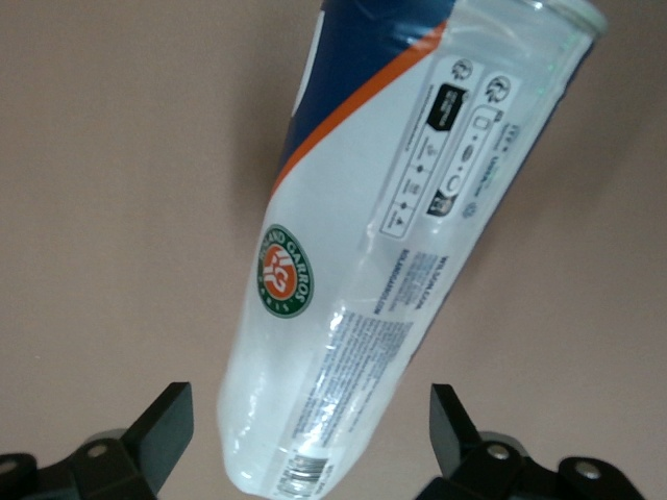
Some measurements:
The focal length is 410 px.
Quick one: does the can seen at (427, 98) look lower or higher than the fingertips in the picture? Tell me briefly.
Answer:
The can seen at (427, 98) is higher in the picture.
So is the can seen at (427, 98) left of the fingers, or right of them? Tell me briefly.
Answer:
I'm going with right.
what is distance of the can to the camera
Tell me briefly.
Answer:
92 mm or so.
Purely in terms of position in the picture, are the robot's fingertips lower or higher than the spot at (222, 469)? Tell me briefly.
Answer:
The robot's fingertips are higher in the picture.
